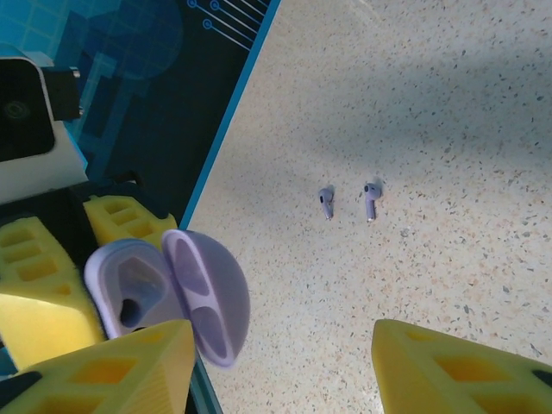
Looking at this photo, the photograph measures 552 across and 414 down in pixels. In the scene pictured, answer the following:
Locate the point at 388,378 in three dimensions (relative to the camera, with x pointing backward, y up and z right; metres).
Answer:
(-0.081, -0.040, 0.027)

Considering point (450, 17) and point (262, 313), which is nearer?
point (450, 17)

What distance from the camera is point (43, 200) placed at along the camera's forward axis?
0.511 ft

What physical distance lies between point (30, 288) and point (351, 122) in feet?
1.05

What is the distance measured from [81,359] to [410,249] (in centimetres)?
23.8

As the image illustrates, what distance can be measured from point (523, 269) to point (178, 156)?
625 millimetres

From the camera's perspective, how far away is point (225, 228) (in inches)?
20.78

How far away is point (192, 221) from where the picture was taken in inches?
25.76

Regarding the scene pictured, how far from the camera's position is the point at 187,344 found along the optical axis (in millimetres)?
88

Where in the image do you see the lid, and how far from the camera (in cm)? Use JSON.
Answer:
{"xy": [207, 297], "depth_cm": 10.0}

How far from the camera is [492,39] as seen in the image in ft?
0.83

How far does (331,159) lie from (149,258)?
28.9cm

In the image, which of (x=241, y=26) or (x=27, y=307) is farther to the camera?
(x=241, y=26)

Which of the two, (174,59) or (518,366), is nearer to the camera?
(518,366)

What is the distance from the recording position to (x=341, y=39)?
0.42 m

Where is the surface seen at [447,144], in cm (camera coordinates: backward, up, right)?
(-25.9, 5.1, 13.1)

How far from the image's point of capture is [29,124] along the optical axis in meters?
0.14

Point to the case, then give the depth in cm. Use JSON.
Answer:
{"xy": [129, 294], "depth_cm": 10.1}

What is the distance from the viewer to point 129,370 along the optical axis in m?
0.07
